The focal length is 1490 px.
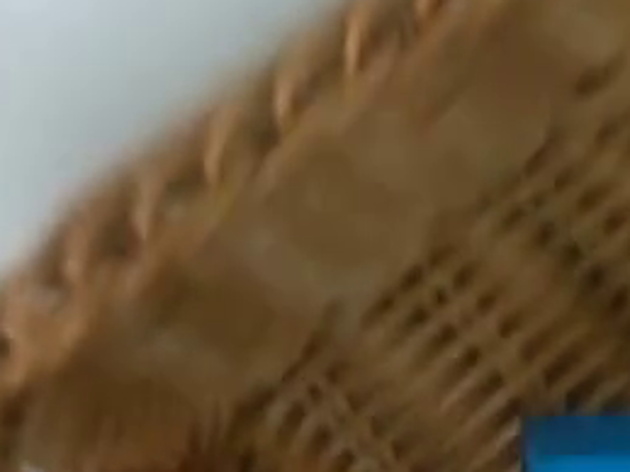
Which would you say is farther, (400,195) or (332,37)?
(400,195)

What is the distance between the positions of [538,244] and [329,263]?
0.125 ft

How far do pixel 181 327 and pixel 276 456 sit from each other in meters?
0.037

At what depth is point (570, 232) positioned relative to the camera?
0.245 m

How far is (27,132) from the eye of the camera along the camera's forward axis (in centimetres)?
26.1

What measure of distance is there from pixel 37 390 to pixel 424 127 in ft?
0.213

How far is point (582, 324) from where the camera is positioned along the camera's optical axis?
9.64 inches

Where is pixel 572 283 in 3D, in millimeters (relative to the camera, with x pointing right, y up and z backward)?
(43, -8, -245)

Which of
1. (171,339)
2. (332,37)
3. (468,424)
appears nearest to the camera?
(332,37)

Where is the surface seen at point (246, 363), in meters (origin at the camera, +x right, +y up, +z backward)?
(-0.011, -0.020, -0.236)

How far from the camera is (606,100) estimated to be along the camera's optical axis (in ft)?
0.798

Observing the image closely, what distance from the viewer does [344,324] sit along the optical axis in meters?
0.242

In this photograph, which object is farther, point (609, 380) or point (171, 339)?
point (609, 380)

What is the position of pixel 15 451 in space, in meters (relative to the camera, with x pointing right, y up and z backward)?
(-0.040, -0.029, -0.203)

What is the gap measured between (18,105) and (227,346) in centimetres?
6.2

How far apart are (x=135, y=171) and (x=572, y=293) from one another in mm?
83

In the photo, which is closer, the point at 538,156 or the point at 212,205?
the point at 212,205

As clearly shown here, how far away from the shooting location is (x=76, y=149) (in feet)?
0.854

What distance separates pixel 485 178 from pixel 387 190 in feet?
0.074

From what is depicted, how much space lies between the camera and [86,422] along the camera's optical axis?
0.213 m

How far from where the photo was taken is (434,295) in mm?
245

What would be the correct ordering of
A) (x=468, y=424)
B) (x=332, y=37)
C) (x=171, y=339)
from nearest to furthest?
(x=332, y=37), (x=171, y=339), (x=468, y=424)

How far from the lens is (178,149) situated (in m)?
0.197
